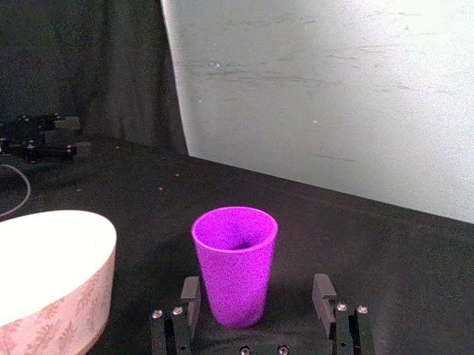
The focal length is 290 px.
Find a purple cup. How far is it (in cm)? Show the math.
Location: (234, 238)
Edges: (218, 321), (238, 207)
Size in the image = √((238 - 218)² + (321 - 207)²) = 116 px
Actual size ≈ 9.7 cm
Distance from the camera = focal length · actual size / size in the image = 290 · 9.7 / 116 = 24.2 cm
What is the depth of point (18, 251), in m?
0.25
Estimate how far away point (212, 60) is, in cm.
89.0
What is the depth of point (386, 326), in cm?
24.6
